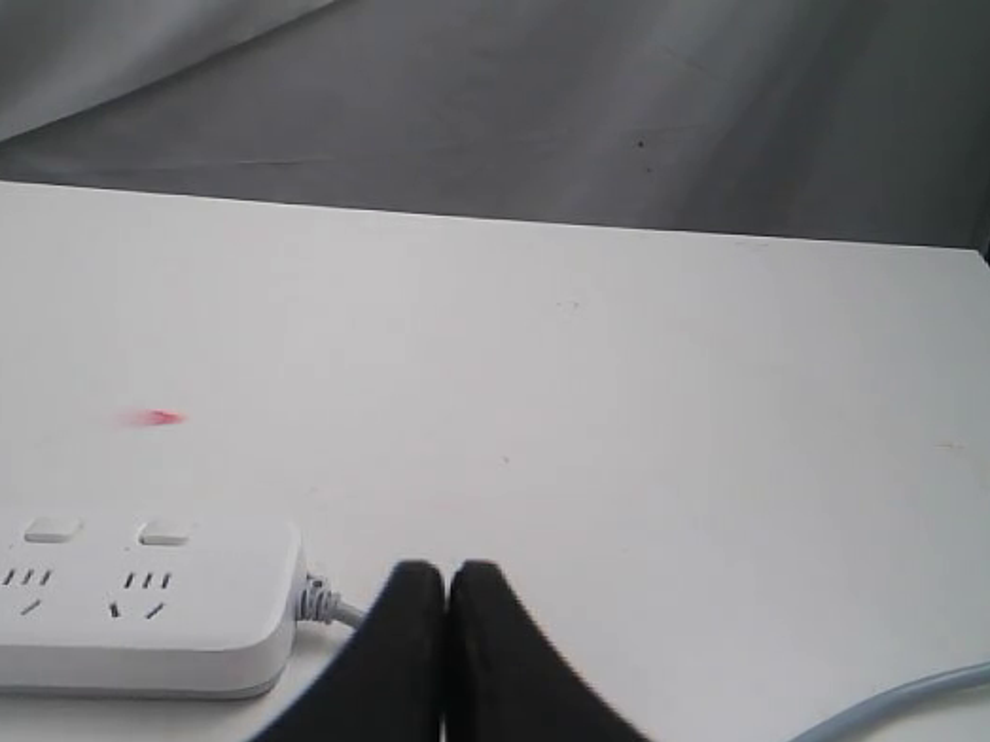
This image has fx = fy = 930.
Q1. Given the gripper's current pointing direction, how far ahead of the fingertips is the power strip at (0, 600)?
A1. 17.5 centimeters or so.

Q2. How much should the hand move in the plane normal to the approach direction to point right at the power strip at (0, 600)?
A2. Shift 14.5 centimeters to the left and 9.5 centimeters down.

